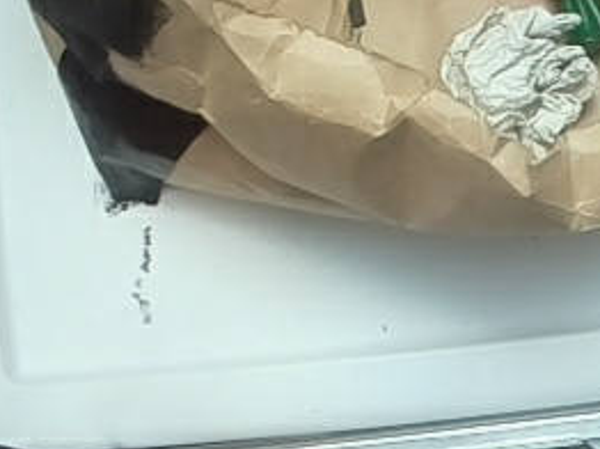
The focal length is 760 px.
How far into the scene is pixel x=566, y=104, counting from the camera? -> 249 millimetres.
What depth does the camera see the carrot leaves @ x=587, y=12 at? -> 257 millimetres.
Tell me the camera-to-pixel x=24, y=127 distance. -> 302 millimetres.
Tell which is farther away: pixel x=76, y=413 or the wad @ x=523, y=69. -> Pixel x=76, y=413.
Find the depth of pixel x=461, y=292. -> 271 millimetres.
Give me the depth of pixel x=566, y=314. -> 264 millimetres.
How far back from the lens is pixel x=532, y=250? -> 268 millimetres.
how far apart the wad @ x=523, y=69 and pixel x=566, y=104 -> 19 millimetres.
